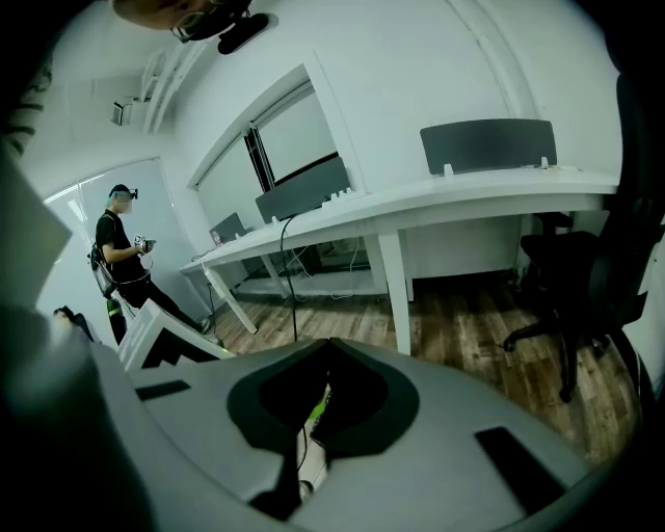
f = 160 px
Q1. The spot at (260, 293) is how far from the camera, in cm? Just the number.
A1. 187.7

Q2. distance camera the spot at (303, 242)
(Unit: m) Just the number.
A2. 0.484

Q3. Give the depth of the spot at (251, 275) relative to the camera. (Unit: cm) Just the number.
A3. 243.8

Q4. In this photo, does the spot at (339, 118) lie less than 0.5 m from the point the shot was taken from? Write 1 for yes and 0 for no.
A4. 0

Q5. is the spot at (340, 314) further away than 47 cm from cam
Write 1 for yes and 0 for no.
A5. 1

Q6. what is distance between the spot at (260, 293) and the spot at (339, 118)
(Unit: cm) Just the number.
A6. 192.4

